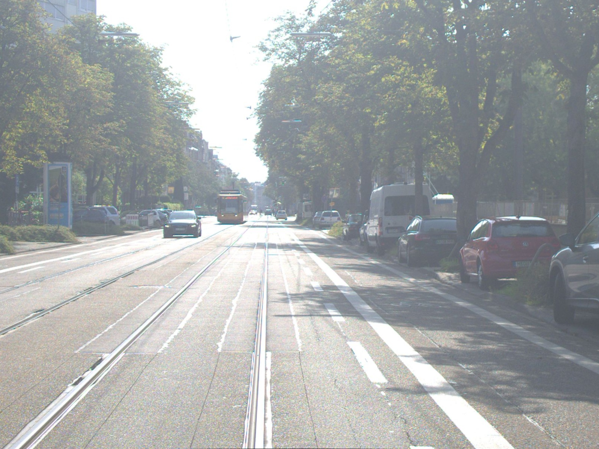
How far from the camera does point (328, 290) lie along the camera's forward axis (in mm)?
22797

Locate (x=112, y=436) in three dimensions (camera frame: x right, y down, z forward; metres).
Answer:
(-1.22, 1.38, 8.39)

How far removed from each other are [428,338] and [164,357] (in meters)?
3.76

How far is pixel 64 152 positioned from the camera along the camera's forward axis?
226 ft

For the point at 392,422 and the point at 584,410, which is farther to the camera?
the point at 584,410

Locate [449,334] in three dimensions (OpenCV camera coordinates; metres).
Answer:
(1.81, 1.32, 15.52)

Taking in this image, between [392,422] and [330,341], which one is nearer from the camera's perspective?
[392,422]

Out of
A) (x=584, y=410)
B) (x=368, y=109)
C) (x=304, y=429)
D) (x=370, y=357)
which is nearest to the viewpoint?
(x=304, y=429)

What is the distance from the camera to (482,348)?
14.1 m

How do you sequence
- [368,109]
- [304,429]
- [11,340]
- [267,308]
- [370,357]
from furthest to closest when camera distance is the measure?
[368,109] → [267,308] → [11,340] → [370,357] → [304,429]

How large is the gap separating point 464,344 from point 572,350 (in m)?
1.19

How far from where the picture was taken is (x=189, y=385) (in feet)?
34.8

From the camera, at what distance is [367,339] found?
14.7m

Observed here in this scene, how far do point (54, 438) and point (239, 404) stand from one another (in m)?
1.80

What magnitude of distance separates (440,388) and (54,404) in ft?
10.6

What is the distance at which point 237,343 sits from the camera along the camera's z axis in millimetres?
13843

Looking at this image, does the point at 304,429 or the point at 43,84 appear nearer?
the point at 304,429

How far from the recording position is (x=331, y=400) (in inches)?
391

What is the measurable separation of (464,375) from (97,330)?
5107 mm

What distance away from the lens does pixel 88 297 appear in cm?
2073

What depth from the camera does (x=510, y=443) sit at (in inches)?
329

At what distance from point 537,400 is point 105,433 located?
3.68 m

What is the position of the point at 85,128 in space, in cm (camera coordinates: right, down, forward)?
(-1149, -515, 6883)
